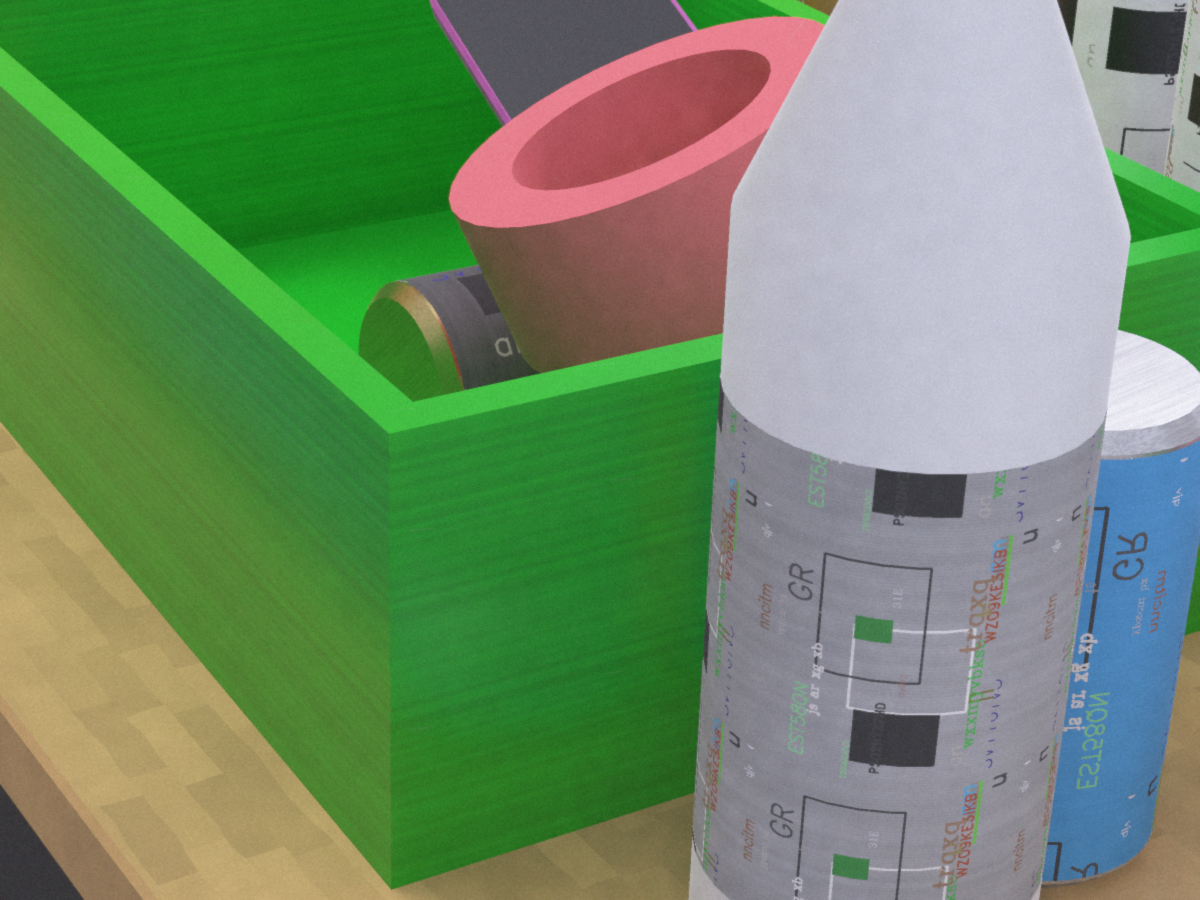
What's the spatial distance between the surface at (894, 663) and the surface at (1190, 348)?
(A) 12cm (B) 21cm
(B) 21cm
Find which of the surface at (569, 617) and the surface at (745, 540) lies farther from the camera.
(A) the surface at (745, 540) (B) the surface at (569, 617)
(B) the surface at (569, 617)
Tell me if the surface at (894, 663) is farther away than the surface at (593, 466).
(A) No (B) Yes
(A) No
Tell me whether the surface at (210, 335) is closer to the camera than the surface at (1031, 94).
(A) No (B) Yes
(A) No
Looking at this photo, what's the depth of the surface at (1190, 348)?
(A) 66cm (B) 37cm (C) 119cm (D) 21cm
(A) 66cm
